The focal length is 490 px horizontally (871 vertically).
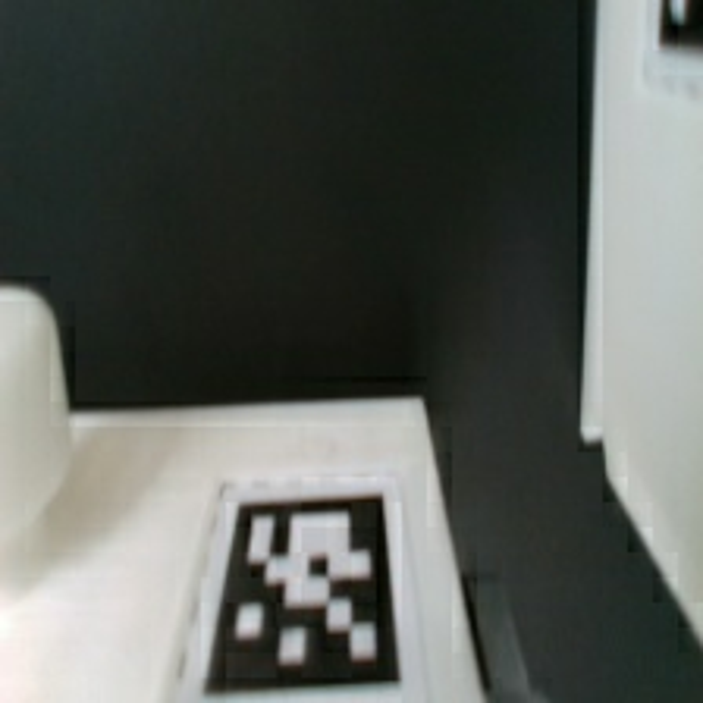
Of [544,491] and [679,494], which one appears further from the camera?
[544,491]

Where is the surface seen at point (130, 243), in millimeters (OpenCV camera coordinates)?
(-41, -10, 90)

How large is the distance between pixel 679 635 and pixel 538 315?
5.9 centimetres

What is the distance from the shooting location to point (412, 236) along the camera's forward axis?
9.3cm

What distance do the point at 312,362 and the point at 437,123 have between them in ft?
0.113

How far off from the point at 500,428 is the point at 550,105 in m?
0.037

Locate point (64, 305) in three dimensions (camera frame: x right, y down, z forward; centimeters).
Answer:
(-5.4, -0.4, 9.1)

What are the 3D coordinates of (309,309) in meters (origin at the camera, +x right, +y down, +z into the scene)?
(-0.009, -0.004, 0.094)

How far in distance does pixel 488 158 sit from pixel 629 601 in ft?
0.221

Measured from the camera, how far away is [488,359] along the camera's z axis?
3.89 inches

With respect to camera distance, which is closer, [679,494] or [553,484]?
[679,494]

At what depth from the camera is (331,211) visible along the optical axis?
9.1 centimetres

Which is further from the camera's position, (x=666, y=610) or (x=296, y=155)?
(x=666, y=610)

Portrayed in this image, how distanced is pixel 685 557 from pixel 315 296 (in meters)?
0.064

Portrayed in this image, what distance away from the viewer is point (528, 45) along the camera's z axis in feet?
0.288

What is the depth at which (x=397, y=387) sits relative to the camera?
9.9 centimetres

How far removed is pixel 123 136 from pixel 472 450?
0.074m

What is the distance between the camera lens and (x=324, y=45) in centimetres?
8.5

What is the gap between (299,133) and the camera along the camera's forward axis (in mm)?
88

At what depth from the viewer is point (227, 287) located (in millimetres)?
93

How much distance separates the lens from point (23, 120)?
3.33 inches
